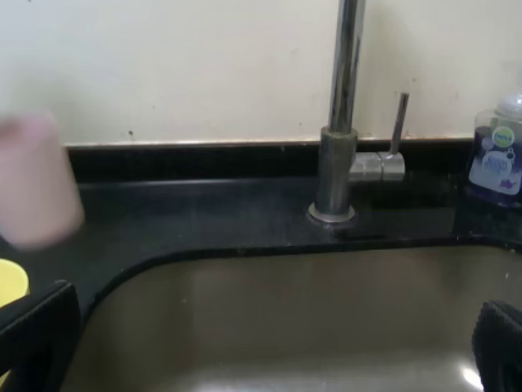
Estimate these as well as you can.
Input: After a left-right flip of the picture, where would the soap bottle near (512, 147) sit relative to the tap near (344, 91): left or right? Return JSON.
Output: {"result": "left"}
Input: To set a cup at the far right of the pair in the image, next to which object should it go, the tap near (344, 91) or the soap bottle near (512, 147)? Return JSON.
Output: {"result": "the soap bottle"}
